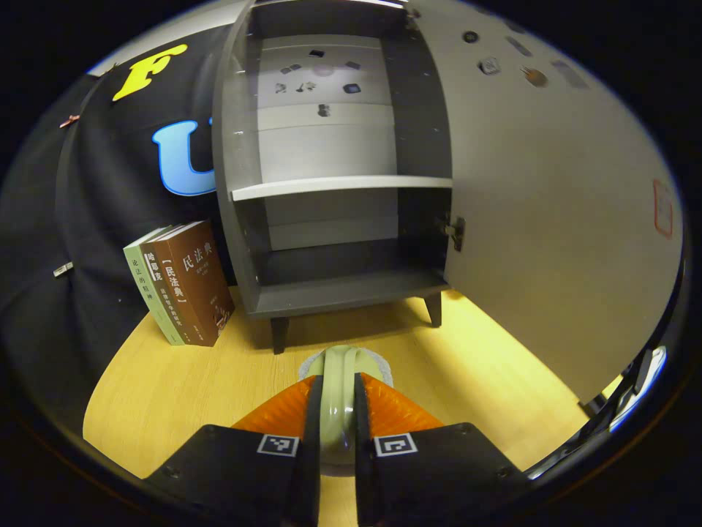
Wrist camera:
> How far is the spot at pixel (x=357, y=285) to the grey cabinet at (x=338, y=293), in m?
0.042
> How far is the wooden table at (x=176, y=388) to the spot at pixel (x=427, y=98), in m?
0.807
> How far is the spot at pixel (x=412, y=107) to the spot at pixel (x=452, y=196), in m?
0.290
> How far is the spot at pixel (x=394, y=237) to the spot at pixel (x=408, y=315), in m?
0.248
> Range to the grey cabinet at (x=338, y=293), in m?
0.373
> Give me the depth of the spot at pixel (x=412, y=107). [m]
0.415
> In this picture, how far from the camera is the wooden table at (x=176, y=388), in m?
0.280
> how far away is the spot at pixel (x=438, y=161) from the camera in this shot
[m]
0.393
